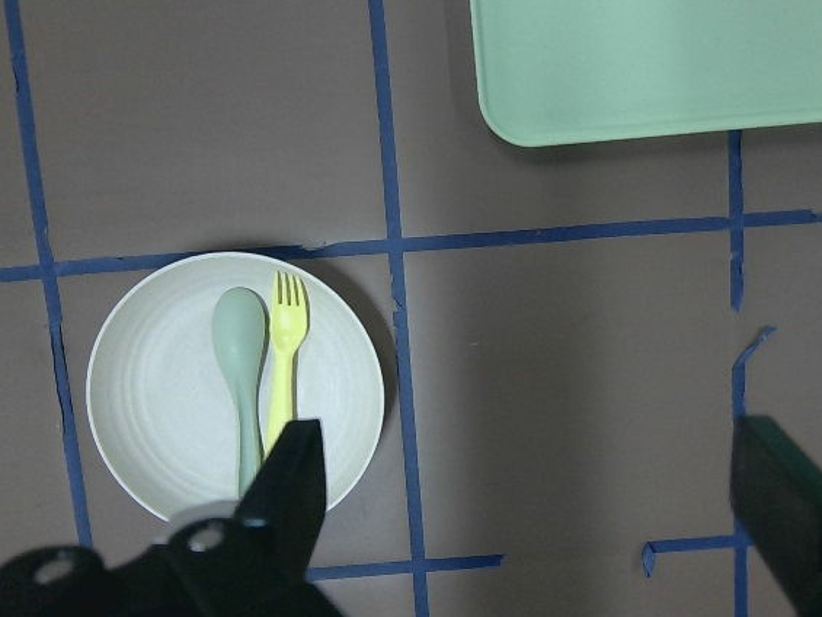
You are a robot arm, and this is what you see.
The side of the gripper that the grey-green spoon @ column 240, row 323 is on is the left.
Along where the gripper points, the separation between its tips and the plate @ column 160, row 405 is 11.8 inches.
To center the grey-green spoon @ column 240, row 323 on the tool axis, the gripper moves 7.2 inches left and 2.5 inches down.
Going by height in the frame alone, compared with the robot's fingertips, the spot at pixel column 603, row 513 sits lower.
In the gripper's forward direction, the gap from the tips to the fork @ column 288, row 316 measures 11.9 inches.
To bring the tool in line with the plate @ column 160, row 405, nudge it left.
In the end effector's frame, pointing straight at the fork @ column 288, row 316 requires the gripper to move down.
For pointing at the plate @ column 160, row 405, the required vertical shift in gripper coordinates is down.
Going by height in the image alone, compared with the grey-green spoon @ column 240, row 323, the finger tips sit lower.
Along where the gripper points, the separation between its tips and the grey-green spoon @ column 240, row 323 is 12.1 inches.
